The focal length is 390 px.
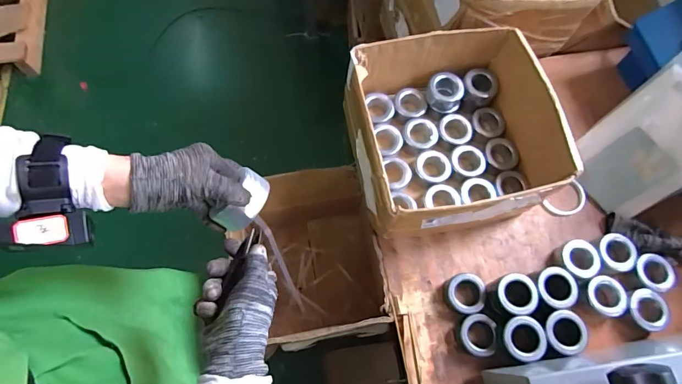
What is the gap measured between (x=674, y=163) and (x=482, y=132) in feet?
1.08

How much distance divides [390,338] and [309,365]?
0.27m

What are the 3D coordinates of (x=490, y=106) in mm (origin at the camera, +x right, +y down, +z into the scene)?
(306, -175, 799)

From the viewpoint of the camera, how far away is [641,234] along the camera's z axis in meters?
0.74

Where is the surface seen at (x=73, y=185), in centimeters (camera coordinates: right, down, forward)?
(-23.9, -0.6, 35.0)

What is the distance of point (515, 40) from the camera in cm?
71.8

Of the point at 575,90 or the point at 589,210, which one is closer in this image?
the point at 589,210

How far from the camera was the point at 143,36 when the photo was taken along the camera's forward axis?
179.2 cm

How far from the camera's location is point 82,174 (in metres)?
0.35

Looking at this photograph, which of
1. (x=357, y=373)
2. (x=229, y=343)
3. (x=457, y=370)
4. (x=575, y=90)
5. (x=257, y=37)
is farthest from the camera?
(x=257, y=37)

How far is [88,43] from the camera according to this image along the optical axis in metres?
1.75

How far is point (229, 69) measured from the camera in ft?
5.93

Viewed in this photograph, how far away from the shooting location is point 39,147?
1.111 ft

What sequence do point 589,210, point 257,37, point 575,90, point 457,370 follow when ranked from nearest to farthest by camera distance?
point 457,370 → point 589,210 → point 575,90 → point 257,37

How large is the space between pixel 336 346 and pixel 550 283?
2.500 feet

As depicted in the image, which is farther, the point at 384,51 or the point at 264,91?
the point at 264,91

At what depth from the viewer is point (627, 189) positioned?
2.389ft

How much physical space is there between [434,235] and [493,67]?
35.2cm

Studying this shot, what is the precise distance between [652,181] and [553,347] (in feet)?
1.20

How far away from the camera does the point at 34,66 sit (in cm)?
154.2

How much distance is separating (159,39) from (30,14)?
47.9 cm

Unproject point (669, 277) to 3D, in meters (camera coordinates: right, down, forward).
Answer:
(0.582, 0.151, 0.693)

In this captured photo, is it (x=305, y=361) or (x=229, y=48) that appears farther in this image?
(x=229, y=48)
